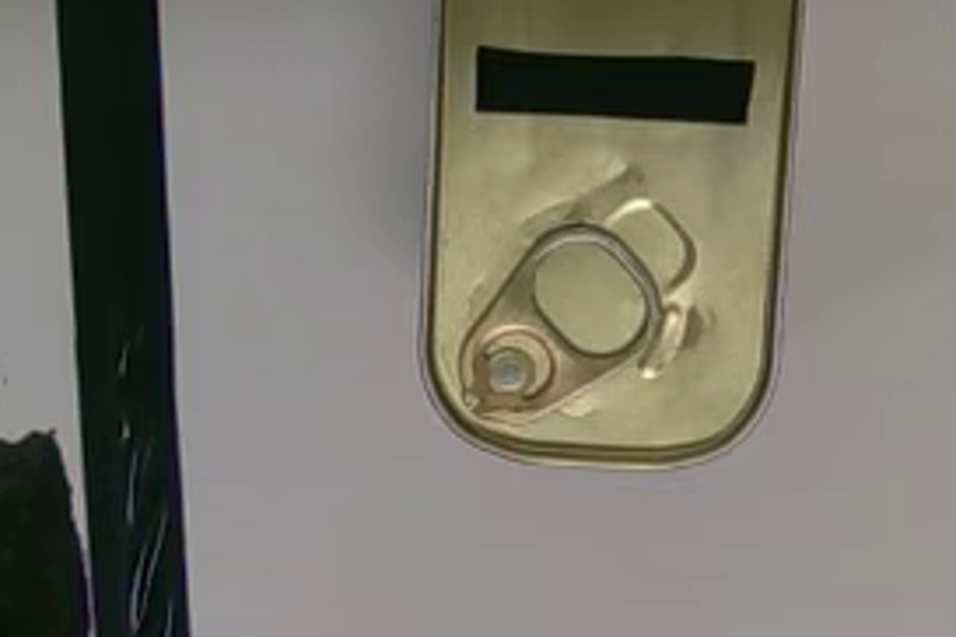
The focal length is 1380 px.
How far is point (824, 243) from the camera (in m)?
0.267
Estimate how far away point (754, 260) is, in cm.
22.0
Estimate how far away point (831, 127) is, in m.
0.264
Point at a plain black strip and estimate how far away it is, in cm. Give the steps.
Position in the image: (520, 82)
Opposite edges: (476, 79), (752, 93)
Apparent size = √((752 - 476)² + (93 - 79)²) = 276 px
Real size ≈ 4.3 cm
Distance from the camera = focal length × real size / apparent size = 1380 × 4.3 / 276 = 21.5 cm
